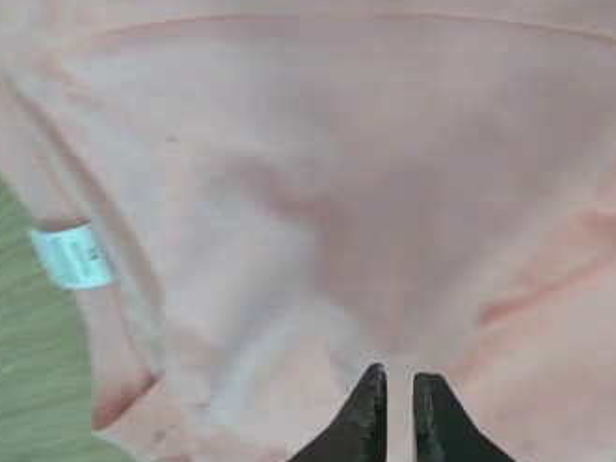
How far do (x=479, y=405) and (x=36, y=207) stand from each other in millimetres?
193

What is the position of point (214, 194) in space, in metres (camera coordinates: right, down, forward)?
(-0.033, -0.013, 0.274)

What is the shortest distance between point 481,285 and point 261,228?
0.270 feet

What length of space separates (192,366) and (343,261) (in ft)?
0.300

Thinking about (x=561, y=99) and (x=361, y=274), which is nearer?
(x=561, y=99)

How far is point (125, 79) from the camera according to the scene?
0.270 metres

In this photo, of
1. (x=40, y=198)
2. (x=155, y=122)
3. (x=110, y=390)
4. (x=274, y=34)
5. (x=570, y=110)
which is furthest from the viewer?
(x=110, y=390)

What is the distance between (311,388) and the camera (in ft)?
0.950

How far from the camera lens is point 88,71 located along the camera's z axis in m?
0.275

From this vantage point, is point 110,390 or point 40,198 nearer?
point 40,198

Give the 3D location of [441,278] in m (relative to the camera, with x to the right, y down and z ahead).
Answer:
(0.046, 0.016, 0.245)

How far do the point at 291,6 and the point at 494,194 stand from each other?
8.5cm

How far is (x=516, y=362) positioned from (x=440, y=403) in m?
0.136

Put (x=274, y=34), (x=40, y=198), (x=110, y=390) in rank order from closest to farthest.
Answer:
(x=274, y=34), (x=40, y=198), (x=110, y=390)

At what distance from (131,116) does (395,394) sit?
13.8 centimetres

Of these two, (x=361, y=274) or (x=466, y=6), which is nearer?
(x=466, y=6)

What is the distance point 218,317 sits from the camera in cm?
29.6

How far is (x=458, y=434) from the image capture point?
10.2 centimetres

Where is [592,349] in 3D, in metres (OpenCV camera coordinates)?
(0.094, 0.039, 0.229)

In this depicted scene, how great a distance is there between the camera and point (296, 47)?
237 mm

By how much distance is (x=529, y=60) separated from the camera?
0.672 ft

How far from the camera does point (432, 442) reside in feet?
0.327

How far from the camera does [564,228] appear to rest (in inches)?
8.60
